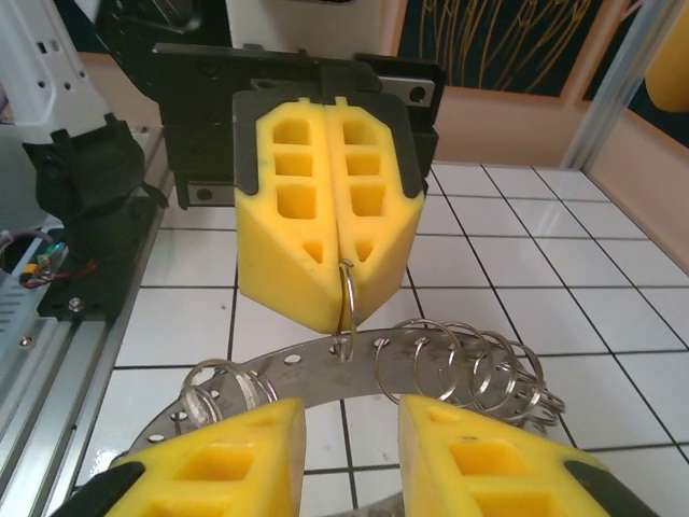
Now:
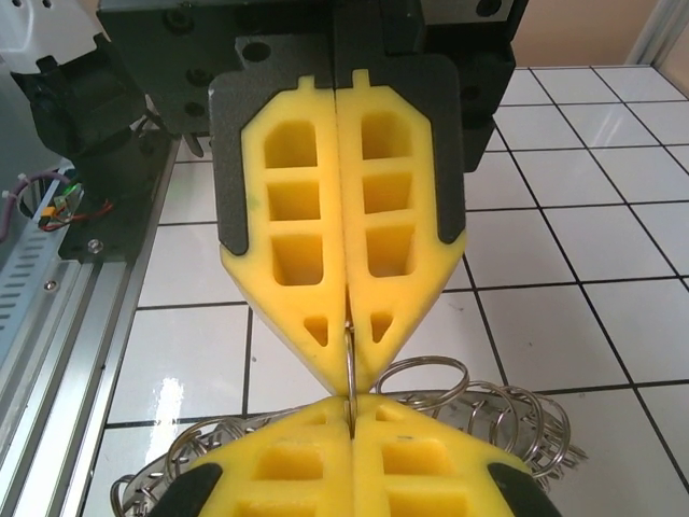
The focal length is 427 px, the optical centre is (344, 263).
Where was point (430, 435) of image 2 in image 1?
on the gripper
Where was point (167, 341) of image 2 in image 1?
[142, 401]
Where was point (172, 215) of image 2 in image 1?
[153, 279]
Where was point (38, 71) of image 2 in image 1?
[51, 142]
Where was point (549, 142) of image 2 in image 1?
[498, 230]
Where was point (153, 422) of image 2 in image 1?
hidden
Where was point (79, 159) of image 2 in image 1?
[71, 221]
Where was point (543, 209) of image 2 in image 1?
[493, 289]
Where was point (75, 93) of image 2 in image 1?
[81, 164]
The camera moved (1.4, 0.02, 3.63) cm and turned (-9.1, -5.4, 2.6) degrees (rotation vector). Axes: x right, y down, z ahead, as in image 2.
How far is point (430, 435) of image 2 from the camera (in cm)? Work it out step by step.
Same point in image 1: it moves with the camera, so can't triangulate
Depth ≈ 7.1 cm
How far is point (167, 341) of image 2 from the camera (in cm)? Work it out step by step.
Same point in image 1: (142, 401)
Lens distortion: small
With the camera's turn undone = (142, 401) rotated by (9.1, 5.4, -2.6) degrees = (200, 333)
Shift in x = 200 - 167 = 33 px
Pixels from centre = 200 - 344 = -144 px
Depth = (focal length × move right - pixels from centre × move ahead) / shift = (427 × 1.4 - (-144) × 3.63) / 33 = (597.8 - (-522.72)) / 33 = 1120.52 / 33 = 34.0 cm
